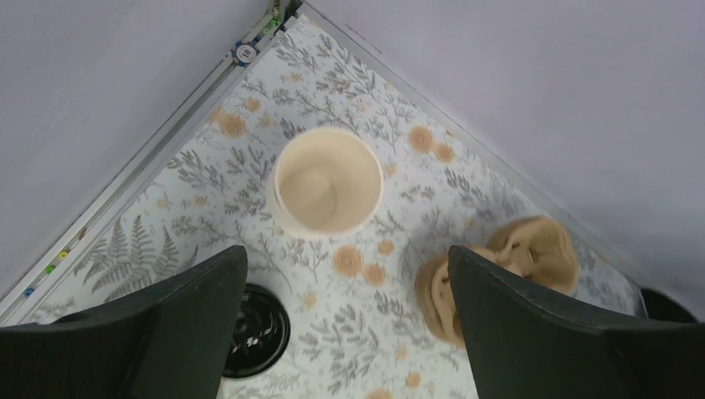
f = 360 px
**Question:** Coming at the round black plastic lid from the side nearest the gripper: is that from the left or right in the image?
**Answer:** Right

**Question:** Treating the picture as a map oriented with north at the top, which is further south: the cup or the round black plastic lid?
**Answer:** The round black plastic lid

